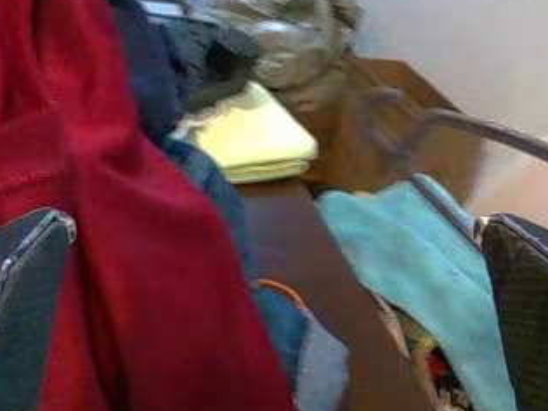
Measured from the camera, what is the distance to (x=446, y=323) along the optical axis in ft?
2.21

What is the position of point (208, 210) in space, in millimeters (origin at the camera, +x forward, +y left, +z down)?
(341, 31, 2)

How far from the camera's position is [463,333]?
2.213 feet

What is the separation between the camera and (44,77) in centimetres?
30.9

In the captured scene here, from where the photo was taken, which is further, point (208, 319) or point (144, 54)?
point (144, 54)

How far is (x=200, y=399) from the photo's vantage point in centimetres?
29.8

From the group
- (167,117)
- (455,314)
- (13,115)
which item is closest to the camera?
(13,115)

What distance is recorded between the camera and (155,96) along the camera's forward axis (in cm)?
42.1

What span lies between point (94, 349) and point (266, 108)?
21.48 inches

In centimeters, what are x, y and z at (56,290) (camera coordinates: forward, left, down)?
(10.4, 3.2, 1.2)

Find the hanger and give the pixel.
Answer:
[543, 162]

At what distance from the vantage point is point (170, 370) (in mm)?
284

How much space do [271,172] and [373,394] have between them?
0.28m

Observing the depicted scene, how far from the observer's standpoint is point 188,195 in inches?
13.34

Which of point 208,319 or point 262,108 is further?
point 262,108

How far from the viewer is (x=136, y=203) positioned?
294mm

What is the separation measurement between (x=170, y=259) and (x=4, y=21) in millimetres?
131

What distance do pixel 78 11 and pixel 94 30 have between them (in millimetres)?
12
